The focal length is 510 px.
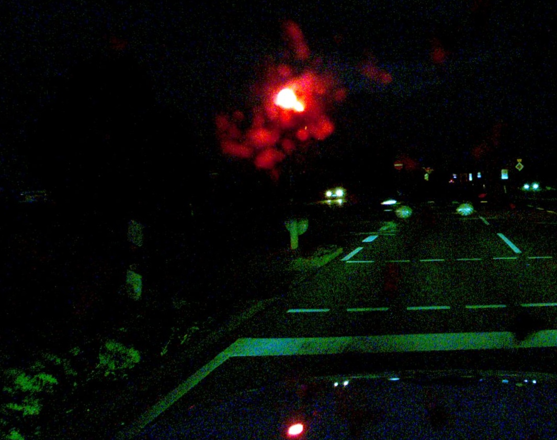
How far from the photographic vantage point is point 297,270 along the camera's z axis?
30.2 feet

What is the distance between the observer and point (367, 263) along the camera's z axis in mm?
9544

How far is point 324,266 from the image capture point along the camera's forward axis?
9694 millimetres

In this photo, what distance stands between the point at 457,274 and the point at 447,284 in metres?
0.82

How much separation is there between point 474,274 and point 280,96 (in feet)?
18.1

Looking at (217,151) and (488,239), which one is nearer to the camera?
(488,239)

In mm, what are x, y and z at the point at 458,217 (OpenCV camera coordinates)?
(7353, -3, 20119)

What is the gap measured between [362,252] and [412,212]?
34.1ft

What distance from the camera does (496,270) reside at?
7909 millimetres

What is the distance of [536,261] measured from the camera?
8.49m

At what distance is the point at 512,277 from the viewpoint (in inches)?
283

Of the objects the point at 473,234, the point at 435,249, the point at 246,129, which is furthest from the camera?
the point at 246,129

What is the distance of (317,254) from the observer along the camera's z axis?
10.5 m

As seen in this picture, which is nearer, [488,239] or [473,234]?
[488,239]

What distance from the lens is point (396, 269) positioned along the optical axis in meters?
8.82

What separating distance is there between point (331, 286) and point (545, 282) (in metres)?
3.14

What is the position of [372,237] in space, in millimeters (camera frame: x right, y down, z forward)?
(2579, 514, 14187)

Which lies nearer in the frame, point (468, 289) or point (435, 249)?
point (468, 289)

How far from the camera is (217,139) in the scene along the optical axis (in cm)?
3790

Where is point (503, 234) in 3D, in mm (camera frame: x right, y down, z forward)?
(6103, 470, 13104)

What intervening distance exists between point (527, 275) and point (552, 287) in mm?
969

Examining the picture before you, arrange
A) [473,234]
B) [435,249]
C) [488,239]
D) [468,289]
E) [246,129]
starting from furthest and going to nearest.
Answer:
[246,129] → [473,234] → [488,239] → [435,249] → [468,289]

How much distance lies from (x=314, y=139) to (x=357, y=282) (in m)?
4.38
